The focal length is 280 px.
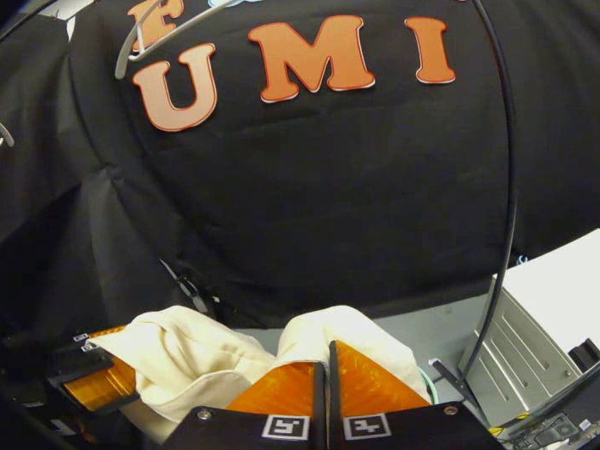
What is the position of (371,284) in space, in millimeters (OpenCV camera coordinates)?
(294, 282, 1075)

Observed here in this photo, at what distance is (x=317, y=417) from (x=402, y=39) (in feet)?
3.36

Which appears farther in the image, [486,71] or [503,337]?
[486,71]

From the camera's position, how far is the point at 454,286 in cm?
107.2

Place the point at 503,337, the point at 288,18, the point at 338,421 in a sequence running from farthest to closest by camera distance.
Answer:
1. the point at 288,18
2. the point at 503,337
3. the point at 338,421

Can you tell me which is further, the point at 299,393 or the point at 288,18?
the point at 288,18

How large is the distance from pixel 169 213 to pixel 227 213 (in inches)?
9.37

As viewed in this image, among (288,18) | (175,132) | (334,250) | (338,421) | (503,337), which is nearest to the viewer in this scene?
(338,421)

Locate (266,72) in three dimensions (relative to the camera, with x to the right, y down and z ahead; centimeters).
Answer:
(-11.7, -54.8, 73.4)

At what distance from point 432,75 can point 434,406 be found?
3.242 ft

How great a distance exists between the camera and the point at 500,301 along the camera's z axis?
1.641ft

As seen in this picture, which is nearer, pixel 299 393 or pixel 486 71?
pixel 299 393

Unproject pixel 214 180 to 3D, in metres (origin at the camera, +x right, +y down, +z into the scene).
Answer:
(-0.300, -0.172, 0.908)

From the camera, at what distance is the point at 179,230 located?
0.99 m

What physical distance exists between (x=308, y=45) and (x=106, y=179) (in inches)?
34.22

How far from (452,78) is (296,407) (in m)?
1.04

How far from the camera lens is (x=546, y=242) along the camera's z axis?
98.9 cm

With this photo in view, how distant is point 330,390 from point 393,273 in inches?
40.55

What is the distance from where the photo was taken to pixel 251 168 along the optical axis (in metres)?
0.88

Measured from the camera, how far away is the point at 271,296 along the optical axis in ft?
3.76

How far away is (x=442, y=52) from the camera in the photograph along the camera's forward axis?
65.3cm

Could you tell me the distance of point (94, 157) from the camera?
2.429 feet

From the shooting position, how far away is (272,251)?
1.03 metres
